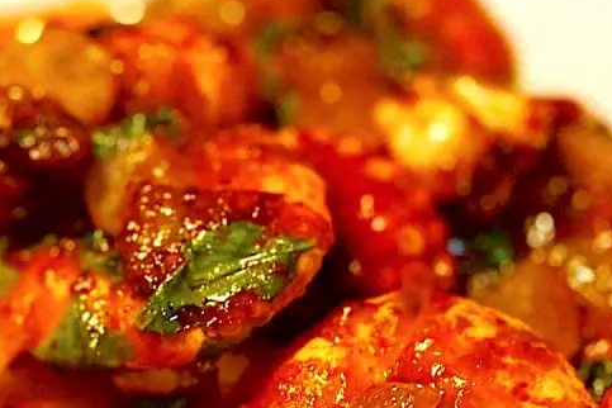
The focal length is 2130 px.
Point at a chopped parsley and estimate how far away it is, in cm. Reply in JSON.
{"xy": [223, 271], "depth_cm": 25.9}
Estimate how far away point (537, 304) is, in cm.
29.4
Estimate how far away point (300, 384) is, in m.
0.25
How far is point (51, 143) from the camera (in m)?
0.28
